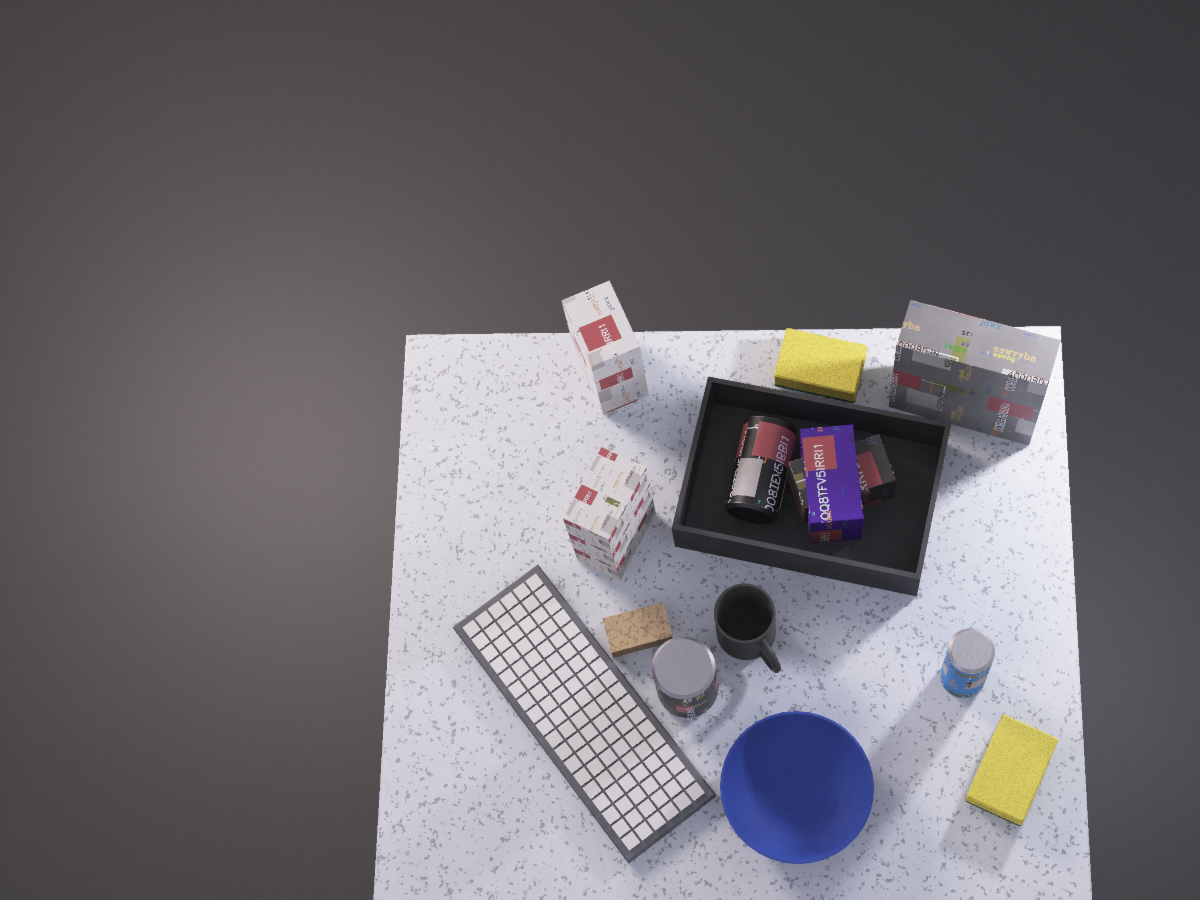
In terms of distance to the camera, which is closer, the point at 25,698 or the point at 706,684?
the point at 706,684

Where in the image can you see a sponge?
(1011, 770)

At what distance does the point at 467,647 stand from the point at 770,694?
0.371 m

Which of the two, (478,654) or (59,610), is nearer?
(478,654)

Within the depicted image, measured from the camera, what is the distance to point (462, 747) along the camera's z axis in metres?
2.481

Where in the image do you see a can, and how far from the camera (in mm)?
(761,469), 2492 mm

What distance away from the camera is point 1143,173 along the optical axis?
3557mm

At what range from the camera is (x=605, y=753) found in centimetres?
244.6

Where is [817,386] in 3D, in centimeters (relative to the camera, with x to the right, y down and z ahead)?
(27.0, -7.9, 256.0)

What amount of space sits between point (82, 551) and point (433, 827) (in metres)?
1.277

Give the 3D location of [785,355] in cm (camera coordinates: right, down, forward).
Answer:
(23.1, -11.8, 257.3)

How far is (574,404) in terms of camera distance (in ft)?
8.580

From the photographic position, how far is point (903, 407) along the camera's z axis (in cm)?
256.1

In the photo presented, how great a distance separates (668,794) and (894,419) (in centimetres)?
52.6

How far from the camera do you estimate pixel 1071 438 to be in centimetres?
340.9

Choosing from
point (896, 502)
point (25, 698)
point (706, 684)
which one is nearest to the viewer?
point (706, 684)

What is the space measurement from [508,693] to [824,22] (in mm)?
1702

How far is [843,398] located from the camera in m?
2.574

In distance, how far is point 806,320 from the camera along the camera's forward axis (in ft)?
11.552
